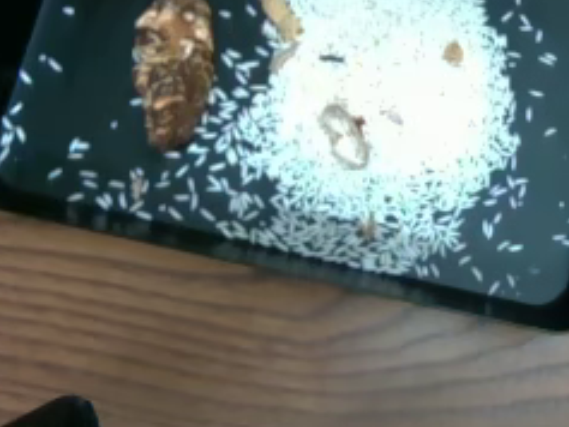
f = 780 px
The z-distance from the camera to pixel (255,130) is 34.3 centimetres.
The estimated distance from pixel (289,416) to pixel (356,375) is 3.1 centimetres.
The z-distance from the camera to pixel (406,207) is 33.3 centimetres.
Looking through the camera, pixel (284,373) is about 33.7 centimetres away.
Pixel (238,10) sits 34.8 centimetres from the camera.
The actual distance between pixel (406,207) and pixel (32,104) is close to 16.1 centimetres.
